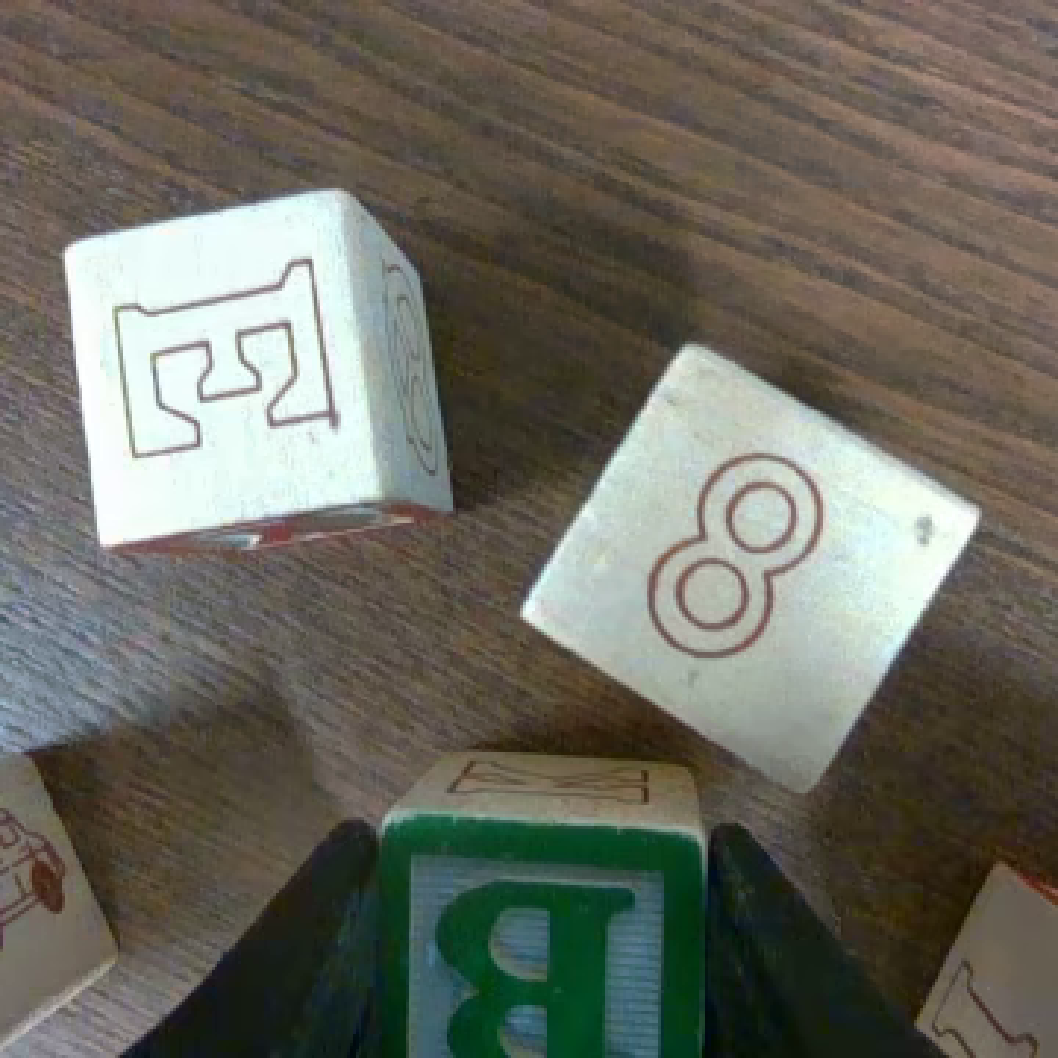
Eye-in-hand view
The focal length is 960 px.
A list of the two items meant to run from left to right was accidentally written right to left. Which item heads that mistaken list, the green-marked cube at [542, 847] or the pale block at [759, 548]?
The pale block
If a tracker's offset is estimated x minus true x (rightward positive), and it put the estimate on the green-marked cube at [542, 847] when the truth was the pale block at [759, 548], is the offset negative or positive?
Negative
